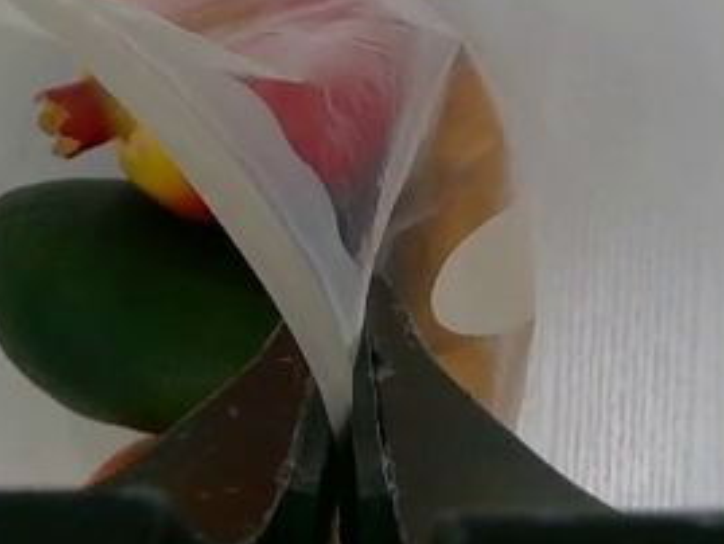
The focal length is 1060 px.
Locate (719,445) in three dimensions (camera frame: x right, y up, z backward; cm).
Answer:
(11.1, -5.3, -33.4)

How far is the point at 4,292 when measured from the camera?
0.864 ft

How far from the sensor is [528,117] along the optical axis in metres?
0.335

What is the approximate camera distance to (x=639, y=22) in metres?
0.334

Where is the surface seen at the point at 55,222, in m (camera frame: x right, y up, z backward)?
(-0.076, 0.013, -0.262)

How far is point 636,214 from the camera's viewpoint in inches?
13.16

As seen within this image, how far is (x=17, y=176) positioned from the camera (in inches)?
13.23

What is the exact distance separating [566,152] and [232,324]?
14.0 centimetres

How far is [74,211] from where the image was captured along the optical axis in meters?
0.264

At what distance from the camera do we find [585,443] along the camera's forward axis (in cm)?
33.4

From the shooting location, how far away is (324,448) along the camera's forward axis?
0.297ft

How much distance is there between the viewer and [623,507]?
13.15 inches

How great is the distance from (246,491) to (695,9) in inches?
11.76

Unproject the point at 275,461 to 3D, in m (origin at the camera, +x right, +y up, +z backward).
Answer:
(-0.007, -0.015, -0.086)
